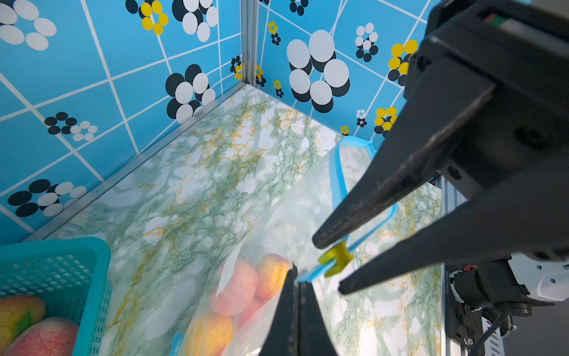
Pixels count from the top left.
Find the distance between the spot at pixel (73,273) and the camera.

29.1 cm

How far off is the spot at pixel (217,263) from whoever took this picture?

37.4 cm

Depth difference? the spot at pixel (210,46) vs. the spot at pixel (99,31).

21.4 cm

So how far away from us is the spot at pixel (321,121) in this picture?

72.2 cm

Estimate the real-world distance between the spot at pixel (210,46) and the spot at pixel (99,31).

25.2 cm

